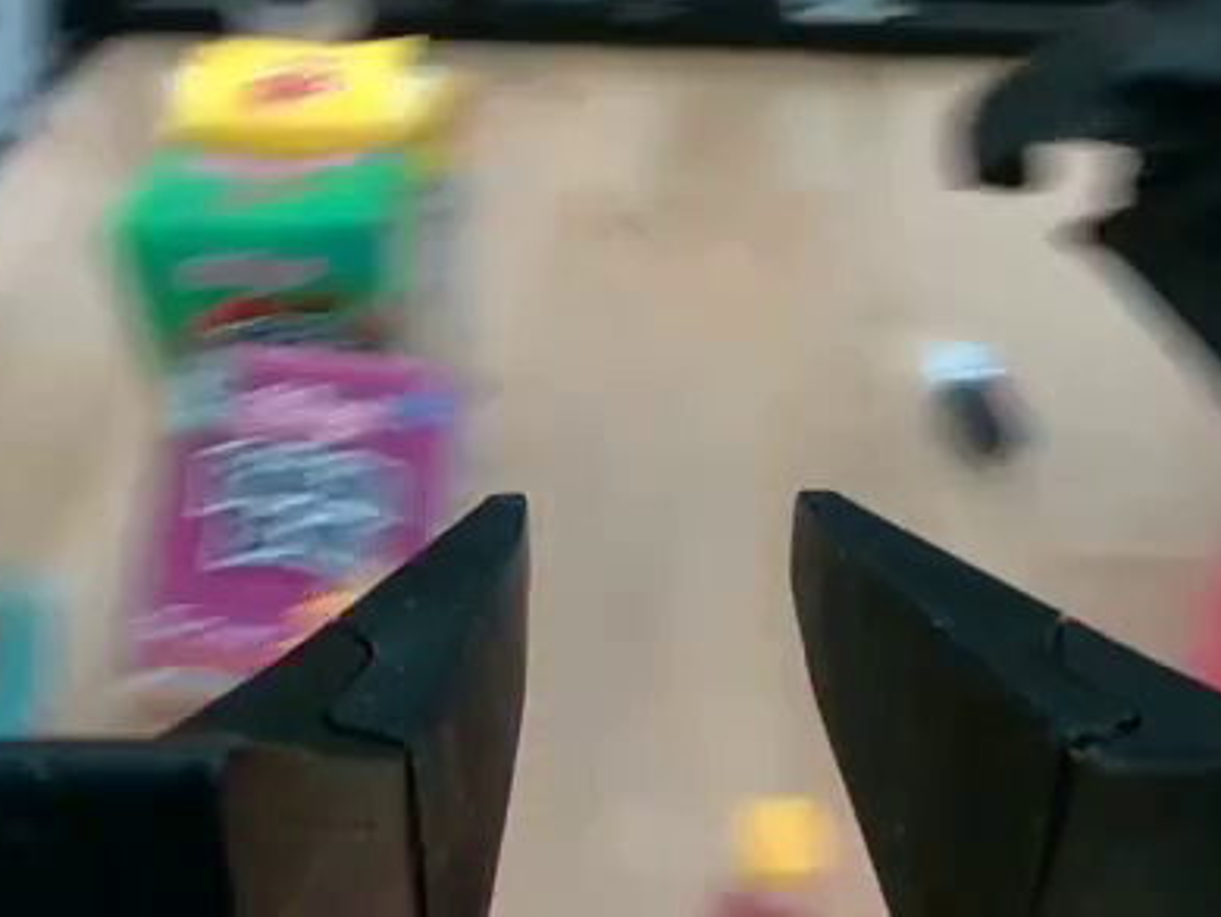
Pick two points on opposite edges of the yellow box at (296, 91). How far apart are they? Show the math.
True size ≈ 8.3 cm
Opposite edges: (177, 77), (453, 111)
Size in the image = √((453 − 177)² + (111 − 77)²) = 278 px
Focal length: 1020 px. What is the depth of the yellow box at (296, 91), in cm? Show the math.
Distance = focal length × true size ÷ size in the image = 1020 × 8.3 ÷ 278 = 30.5 cm
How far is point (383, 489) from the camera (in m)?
0.240
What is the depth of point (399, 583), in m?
0.081
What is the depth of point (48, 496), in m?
0.351
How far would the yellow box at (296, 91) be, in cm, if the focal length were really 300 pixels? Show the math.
Distance = focal length × true size ÷ size in the image = 300 × 8.3 ÷ 278 = 9.0 cm
